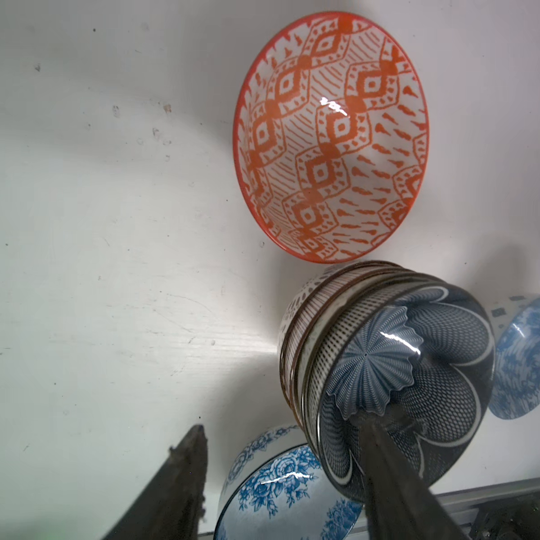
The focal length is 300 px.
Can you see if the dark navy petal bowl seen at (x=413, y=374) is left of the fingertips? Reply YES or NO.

NO

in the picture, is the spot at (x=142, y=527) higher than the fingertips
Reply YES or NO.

NO

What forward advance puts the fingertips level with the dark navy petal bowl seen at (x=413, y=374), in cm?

8.7 centimeters

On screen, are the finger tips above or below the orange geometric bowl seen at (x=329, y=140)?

below

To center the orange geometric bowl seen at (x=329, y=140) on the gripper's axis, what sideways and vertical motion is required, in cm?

right 2.8 centimeters and up 6.7 centimeters

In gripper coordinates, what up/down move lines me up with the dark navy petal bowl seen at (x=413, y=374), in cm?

down 6.3 centimeters

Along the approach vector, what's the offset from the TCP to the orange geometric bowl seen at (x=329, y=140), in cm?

15.9 centimeters

